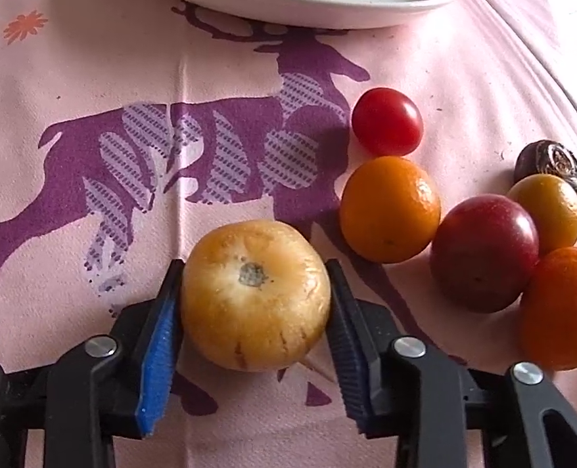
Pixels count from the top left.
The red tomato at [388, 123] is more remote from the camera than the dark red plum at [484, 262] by 0.04 m.
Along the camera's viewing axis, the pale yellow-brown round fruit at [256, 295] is 0.10 m out.
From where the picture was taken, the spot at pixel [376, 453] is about 0.11 m away.
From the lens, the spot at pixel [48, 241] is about 0.13 m away.
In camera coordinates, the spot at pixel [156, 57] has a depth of 0.19 m.
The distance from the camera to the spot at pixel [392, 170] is 0.13 m.
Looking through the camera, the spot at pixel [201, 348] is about 0.10 m away.
